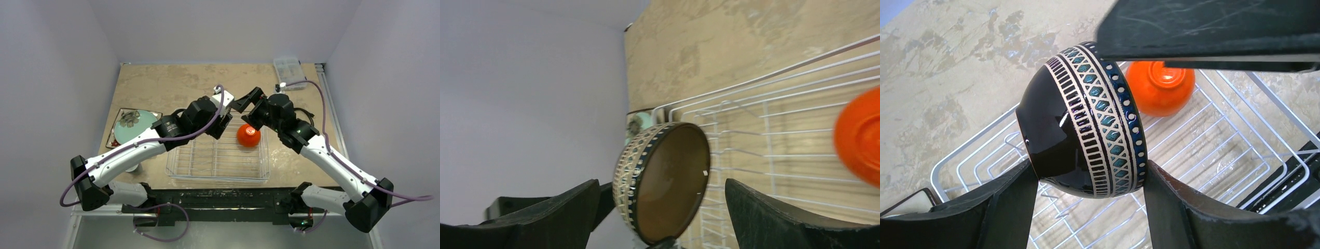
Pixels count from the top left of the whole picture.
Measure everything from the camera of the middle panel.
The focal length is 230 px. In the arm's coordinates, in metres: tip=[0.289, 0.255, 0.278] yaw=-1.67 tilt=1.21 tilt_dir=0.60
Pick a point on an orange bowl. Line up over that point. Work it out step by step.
Orange bowl: pixel (860, 135)
Spot straight below the gripper: (841, 161)
Error right in the picture ~ 0.047 m
Error up in the picture ~ 0.031 m
Picture right, in the arm's axes = (cos(yaw), sin(yaw)) = (cos(-1.67), sin(-1.67)) = (-0.099, -0.995)
Picture up, in the arm's axes = (-sin(yaw), cos(yaw)) = (0.995, -0.099)
Move = error right * picture right + error up * picture up = 0.047 * (-0.099, -0.995) + 0.031 * (0.995, -0.099) = (0.026, -0.050) m
New position = tip + move = (0.289, 0.255) + (0.026, -0.050) = (0.315, 0.205) m
Distance to move = sqrt(0.026**2 + (-0.050)**2) = 0.056 m
Lined up before the move (within 0.02 m)? 0.056 >= 0.02, so no
